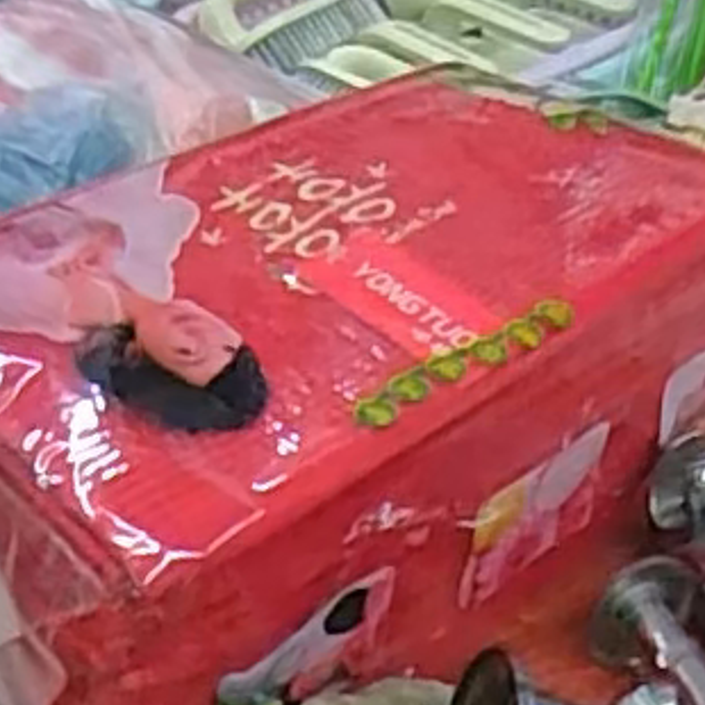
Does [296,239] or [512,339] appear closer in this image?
[512,339]

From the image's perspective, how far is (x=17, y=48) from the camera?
2.288 feet

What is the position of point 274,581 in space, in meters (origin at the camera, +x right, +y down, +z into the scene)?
(-0.023, 0.067, 0.391)

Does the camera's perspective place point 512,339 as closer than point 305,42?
Yes

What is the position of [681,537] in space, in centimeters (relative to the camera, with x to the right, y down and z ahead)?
(12.6, 7.1, 52.4)

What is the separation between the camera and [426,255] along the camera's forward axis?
485 mm

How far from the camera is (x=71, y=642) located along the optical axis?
368 mm

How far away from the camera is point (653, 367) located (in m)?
0.498

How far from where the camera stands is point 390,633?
45.8 centimetres

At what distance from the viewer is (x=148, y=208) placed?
47.4cm

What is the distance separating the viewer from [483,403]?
43.6 centimetres

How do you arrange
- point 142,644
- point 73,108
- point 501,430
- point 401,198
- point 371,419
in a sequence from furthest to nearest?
point 73,108 → point 401,198 → point 501,430 → point 371,419 → point 142,644

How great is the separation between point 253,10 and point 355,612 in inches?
20.94

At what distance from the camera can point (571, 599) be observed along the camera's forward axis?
0.552 meters

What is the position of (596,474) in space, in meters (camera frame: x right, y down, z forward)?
(0.092, 0.046, 0.510)

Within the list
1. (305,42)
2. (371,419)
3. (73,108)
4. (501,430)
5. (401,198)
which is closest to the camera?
(371,419)

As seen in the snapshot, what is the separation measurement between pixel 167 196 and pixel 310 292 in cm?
6.6

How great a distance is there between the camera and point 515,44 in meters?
0.865

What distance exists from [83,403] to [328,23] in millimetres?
535

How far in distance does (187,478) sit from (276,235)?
0.137 m

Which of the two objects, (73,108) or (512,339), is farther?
(73,108)

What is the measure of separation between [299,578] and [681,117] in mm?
440

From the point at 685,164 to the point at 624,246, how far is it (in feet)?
0.185
